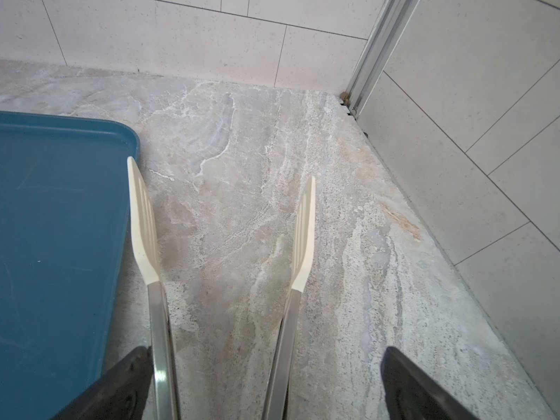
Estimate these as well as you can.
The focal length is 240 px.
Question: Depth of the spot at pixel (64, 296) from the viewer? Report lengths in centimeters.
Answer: 13.8 centimeters

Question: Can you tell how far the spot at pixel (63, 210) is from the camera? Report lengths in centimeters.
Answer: 17.2 centimeters

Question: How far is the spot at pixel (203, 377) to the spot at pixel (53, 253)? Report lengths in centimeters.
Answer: 13.2 centimeters

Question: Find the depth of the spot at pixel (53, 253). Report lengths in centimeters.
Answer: 15.1 centimeters

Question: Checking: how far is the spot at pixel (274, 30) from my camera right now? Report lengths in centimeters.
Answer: 37.0 centimeters

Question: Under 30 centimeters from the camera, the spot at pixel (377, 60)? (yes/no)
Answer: no

